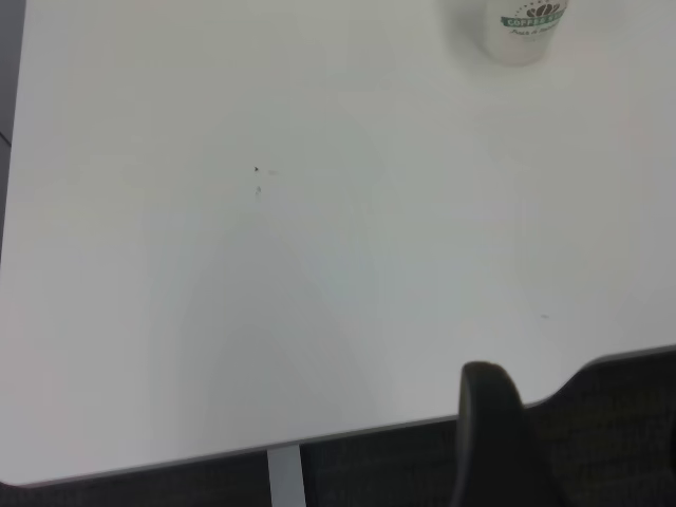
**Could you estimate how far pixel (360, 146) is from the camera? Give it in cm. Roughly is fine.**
58cm.

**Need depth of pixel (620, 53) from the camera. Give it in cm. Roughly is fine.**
60cm.

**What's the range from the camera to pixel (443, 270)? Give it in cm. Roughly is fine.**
52cm.

